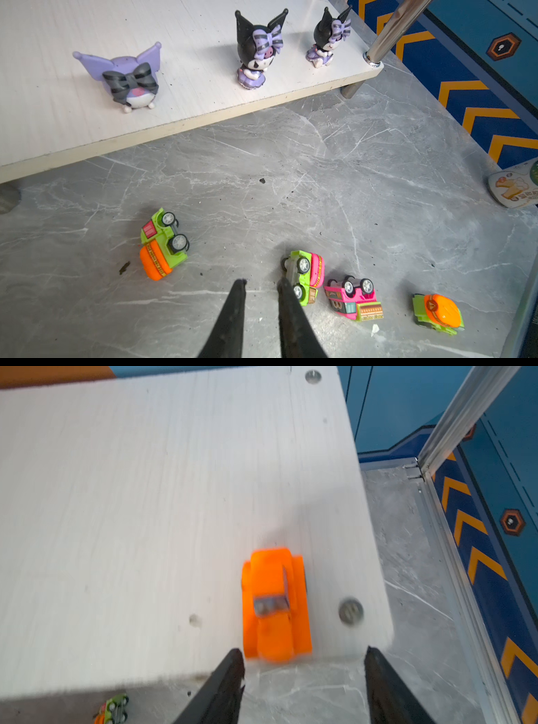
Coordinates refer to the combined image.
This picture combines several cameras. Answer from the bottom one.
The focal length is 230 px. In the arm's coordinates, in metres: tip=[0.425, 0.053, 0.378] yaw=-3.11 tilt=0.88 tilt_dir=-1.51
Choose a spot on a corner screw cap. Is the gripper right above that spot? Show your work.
Corner screw cap: pixel (351, 610)
Spot straight below the gripper: (301, 660)
Gap right in the picture ≈ 0.025 m
Gap up in the picture ≈ 0.019 m
Picture right, in the arm's axes = (cos(yaw), sin(yaw)) = (cos(-3.11), sin(-3.11)) = (-1.000, -0.032)
Picture up, in the arm's axes = (-sin(yaw), cos(yaw)) = (0.032, -1.000)
Move = gap right · picture right + gap up · picture up = 0.025 · (-1.000, -0.032) + 0.019 · (0.032, -1.000) = (-0.024, -0.020) m
New position = tip + move = (0.425, 0.053) + (-0.024, -0.020) = (0.401, 0.033) m
Distance to move = √((-0.024)² + (-0.020)²) = 0.031 m
Lined up (within 0.02 m)? 0.031 ≥ 0.02, so no
